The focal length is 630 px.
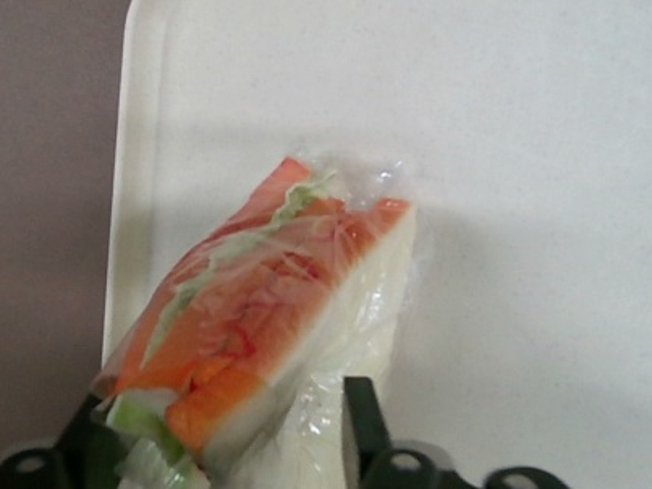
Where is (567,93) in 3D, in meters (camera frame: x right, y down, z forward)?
(0.077, -0.049, 0.204)

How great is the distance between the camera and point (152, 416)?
0.132m

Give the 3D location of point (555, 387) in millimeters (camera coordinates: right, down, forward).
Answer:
(76, 47, 216)

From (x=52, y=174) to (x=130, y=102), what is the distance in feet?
0.167

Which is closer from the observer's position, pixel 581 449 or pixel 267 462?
pixel 267 462

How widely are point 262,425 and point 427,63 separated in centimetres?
13.1

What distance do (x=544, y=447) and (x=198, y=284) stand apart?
0.437 ft

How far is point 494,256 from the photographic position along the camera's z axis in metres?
0.215

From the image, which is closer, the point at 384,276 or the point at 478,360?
the point at 384,276

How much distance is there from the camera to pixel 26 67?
247mm

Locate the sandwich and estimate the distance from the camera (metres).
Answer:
[267,306], 0.156 metres

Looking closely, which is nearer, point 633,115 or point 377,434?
point 377,434

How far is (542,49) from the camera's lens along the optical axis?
0.203 metres

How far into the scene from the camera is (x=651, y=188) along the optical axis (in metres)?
0.202

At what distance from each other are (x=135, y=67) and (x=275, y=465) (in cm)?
15.1

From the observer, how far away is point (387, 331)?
0.199 meters

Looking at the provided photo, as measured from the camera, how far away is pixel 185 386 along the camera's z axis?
0.136 meters

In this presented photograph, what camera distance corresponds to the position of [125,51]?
0.732ft
